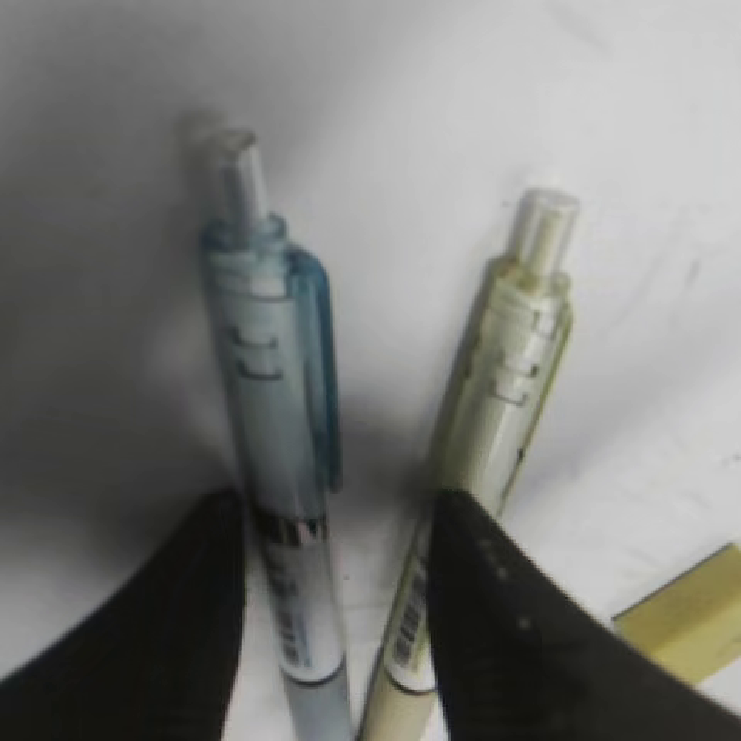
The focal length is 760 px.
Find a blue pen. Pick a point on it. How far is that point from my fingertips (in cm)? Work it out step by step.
Where the fingertips would meet: at (332, 541), depth ≈ 12.0 cm
Blue pen: at (275, 448), depth ≈ 10.0 cm
Forward = object depth - fingertip depth = 10.0 - 12.0 = -2.0 cm
Right of the fingertips ≈ -0.8 cm
Down from the fingertips ≈ -1.8 cm
Straight-line distance = √(forward² + right² + down²) = √((-2.0)² + (-0.8)² + (-1.8)²) = 2.8 cm
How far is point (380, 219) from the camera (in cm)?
9.7
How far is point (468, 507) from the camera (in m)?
0.11
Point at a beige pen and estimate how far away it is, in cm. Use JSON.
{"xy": [504, 372], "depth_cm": 10.7}
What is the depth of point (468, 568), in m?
0.09
